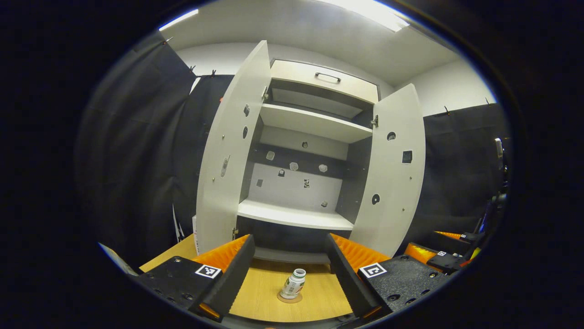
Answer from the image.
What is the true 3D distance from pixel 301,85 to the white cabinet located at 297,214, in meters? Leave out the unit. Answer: 0.629
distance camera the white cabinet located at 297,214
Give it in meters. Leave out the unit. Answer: 0.593
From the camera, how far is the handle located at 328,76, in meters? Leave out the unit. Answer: 0.508
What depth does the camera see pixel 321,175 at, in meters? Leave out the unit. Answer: 0.790
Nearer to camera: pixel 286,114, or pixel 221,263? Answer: pixel 221,263
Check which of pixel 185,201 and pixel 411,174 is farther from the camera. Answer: pixel 185,201
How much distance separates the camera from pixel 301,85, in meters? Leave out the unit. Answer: 0.529
